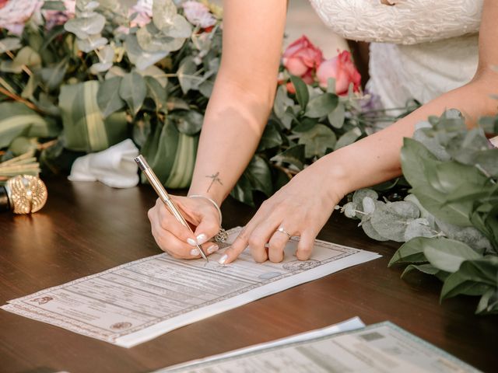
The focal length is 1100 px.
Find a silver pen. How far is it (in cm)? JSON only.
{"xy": [164, 196], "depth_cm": 111.1}
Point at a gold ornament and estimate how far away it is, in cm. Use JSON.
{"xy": [26, 193], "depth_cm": 131.7}
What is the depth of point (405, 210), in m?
1.06
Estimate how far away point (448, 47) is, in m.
1.46
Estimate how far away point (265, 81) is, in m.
1.38
